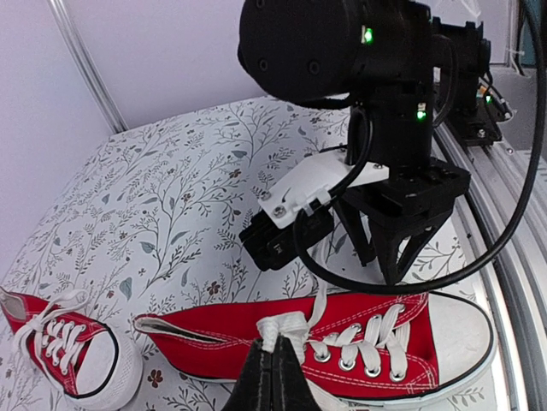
The front-to-back separation from point (x=390, y=392) back to point (x=382, y=306) is 4.5cm.
Measured from the camera, point (x=478, y=225) is 25.7cm away.
From where the picture was taken, point (x=296, y=161) is about 38.8cm away.
The z-distance from the camera to point (x=26, y=284) is 34.7cm.
